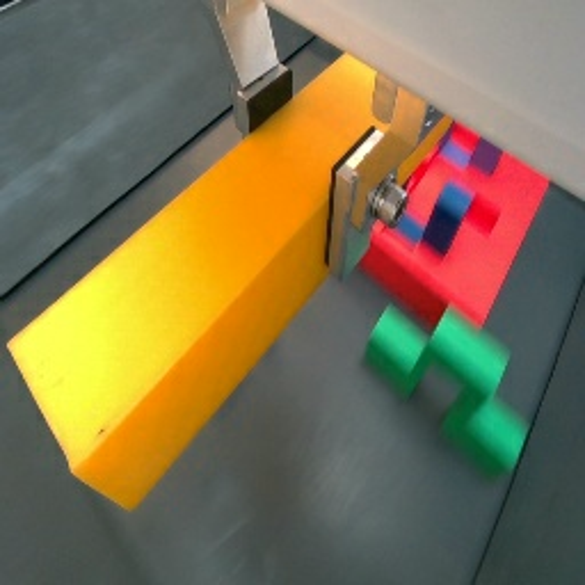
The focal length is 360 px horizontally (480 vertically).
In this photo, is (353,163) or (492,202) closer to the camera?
(353,163)

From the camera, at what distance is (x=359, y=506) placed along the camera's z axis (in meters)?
0.354

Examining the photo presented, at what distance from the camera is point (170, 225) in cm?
12.8

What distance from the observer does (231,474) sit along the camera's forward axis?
0.363m

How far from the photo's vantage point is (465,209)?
37.1 centimetres

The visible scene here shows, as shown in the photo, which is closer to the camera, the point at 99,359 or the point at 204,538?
the point at 99,359

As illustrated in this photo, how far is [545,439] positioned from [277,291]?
0.382 metres

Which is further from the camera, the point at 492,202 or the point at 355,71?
the point at 492,202

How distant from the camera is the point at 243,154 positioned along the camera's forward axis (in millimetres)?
146

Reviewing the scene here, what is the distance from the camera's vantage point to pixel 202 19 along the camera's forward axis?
56.2 cm

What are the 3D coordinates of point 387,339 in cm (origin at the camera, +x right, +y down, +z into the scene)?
(10.8, 3.8, 38.0)

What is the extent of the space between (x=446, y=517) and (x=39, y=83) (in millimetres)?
606

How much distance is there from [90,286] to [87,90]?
0.464m

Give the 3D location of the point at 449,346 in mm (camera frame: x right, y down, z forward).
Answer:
(145, 36, 316)

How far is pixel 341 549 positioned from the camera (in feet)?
1.108

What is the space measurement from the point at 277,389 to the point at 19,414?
277mm

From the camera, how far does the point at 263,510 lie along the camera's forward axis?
0.350 metres

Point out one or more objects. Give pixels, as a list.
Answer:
- board [469,229]
